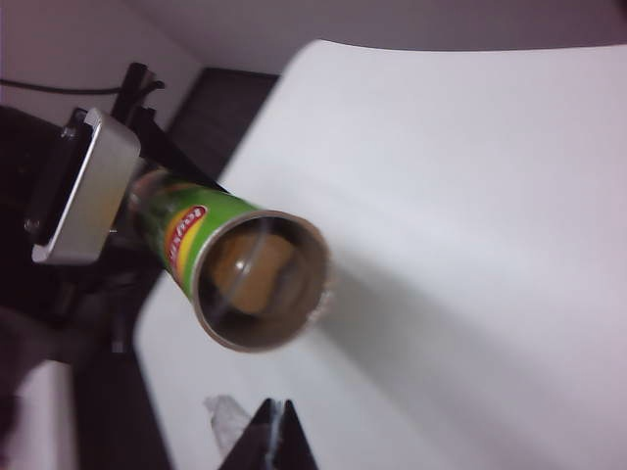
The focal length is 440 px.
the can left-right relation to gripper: left
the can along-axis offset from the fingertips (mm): 121
